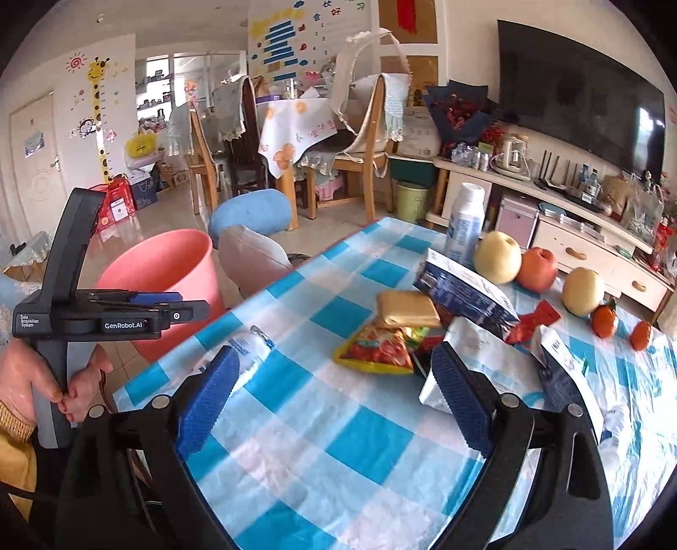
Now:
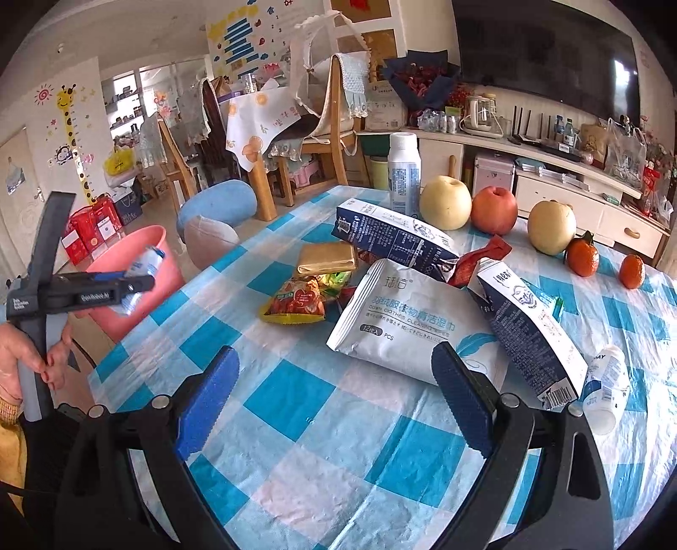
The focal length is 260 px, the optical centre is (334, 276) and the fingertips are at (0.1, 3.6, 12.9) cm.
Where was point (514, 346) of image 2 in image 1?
[559, 403]
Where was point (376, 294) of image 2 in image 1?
[459, 353]
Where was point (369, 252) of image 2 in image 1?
[443, 306]
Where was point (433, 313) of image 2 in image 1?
[504, 374]
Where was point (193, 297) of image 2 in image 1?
[247, 323]
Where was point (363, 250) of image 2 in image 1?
[438, 303]
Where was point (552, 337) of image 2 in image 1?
[586, 397]
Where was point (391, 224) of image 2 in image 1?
[470, 284]
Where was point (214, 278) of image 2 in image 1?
[270, 305]
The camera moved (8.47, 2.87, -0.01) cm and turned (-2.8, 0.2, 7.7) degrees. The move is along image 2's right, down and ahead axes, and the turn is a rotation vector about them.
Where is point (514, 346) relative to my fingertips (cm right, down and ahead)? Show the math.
Same point in image 1: (559, 403)
Lens distortion: too large to triangulate
Depth ≈ 15.2 cm
Right of the camera ≈ 13.2 cm
Down from the camera ≈ 5.2 cm
Offset = (right, down, depth) - fingertips = (13.2, 5.2, 15.2) - (0.1, 3.6, 12.9) = (13.1, 1.6, 2.3) cm
If I closed now, would that point be between the fingertips? no
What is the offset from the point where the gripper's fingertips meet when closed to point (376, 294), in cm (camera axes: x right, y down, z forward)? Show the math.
Same point in image 1: (459, 353)
Lens distortion: too large to triangulate
Depth ≈ 21.2 cm
Right of the camera = (x - centre x) × depth / focal length = (376 - 334) × 21.2 / 260 = 3.4 cm
Down from the camera = (y - centre y) × depth / focal length = (294 - 276) × 21.2 / 260 = 1.5 cm
Offset = (right, down, depth) - fingertips = (3.4, 1.5, 21.2) - (0.1, 3.6, 12.9) = (3.3, -2.1, 8.3) cm
If I closed now, would that point be between the fingertips? no
